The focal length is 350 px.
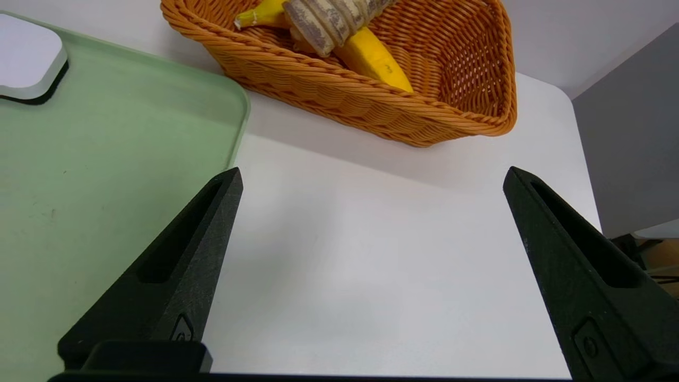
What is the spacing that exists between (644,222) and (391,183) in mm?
693

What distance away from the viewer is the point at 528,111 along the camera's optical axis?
0.440 metres

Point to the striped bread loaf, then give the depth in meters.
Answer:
[329,19], 0.295 meters

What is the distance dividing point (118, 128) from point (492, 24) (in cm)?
36.8

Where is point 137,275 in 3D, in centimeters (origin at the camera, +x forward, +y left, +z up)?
(7.2, 4.3, -1.7)

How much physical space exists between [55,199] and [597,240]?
31.2 centimetres

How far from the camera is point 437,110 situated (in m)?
0.267

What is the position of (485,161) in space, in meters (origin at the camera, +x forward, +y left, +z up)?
(0.380, -0.158, 0.035)

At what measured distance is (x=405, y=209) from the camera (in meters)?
0.324

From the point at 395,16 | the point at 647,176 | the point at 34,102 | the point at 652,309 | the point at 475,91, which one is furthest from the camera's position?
the point at 647,176

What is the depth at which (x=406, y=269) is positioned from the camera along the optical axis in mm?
298

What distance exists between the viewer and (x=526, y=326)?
306 mm

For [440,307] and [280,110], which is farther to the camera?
[280,110]

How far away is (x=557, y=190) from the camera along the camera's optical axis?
39.2 centimetres

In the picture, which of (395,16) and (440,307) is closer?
(440,307)

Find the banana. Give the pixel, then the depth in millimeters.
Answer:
[371, 52], 330 millimeters

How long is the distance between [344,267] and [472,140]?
216 millimetres

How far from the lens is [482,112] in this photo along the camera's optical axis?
0.314 meters

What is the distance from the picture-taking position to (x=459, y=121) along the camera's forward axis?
0.271m
